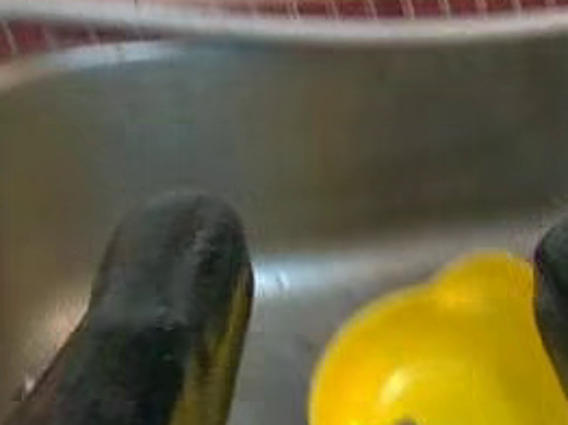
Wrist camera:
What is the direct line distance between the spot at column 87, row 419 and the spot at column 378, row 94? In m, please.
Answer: About 0.371 m apart.
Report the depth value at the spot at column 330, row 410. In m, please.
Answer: I'd say 0.348 m.
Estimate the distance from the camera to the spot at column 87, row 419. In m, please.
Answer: Somewhere near 0.063 m.
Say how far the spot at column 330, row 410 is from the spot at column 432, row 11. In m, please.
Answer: That's roughly 0.199 m.
